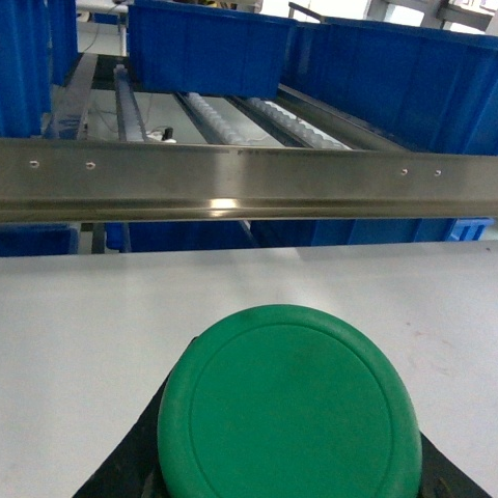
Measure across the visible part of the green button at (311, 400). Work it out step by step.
Physical span ~ 4.1 cm
Opposite edges: (161, 400), (411, 400)
Span in the image = 411 - 161 = 250 px
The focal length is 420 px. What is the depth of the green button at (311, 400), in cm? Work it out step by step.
Distance = focal length * physical span / span in the image = 420 * 4.1 / 250 = 6.9 cm
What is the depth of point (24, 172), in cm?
43.1
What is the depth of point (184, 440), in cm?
6.2
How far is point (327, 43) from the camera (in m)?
0.885
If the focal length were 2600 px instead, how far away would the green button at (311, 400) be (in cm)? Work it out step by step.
Distance = focal length * physical span / span in the image = 2600 * 4.1 / 250 = 42.6 cm
